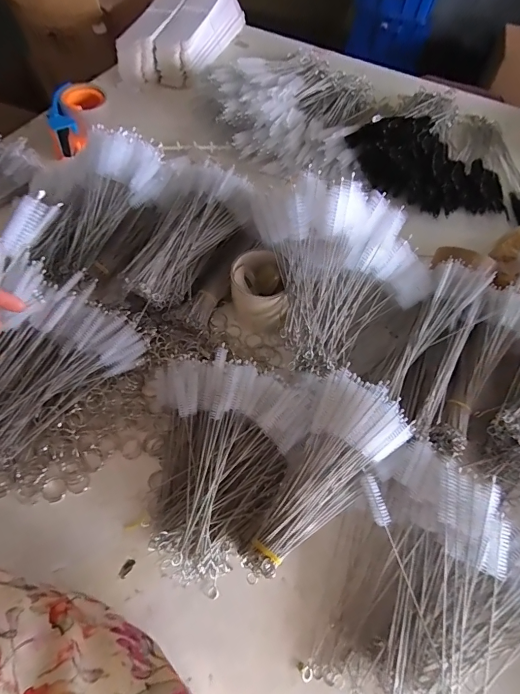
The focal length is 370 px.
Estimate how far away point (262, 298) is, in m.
0.472
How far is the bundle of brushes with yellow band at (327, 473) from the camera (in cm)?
36.7
